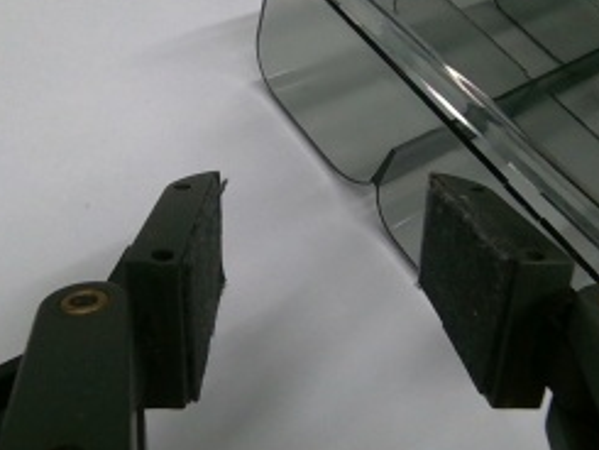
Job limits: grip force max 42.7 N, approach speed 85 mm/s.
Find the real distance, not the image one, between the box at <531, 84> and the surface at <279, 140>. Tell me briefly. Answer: roughly 0.079 meters
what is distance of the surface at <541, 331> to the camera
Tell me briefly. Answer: The camera is 0.077 meters from the surface at <541, 331>.
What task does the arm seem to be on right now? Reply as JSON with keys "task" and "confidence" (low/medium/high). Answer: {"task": "possibly approaching a clear smoky plastic container with the gripper open", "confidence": "low"}
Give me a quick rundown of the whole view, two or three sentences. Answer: Two black gripper fingers with rough dark pads reach in from the lower left and lower right, spread apart. A see-through grey plastic container with dividers sits at the upper right, partly out of frame. The surface underneath is plain white or light grey with soft shadows.
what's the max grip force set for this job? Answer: 42.7 N
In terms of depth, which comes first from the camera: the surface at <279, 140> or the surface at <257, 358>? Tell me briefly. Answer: The surface at <257, 358> is nearer the lens.
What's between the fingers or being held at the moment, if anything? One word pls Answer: Nothing
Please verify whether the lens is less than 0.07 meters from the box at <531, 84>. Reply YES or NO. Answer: NO
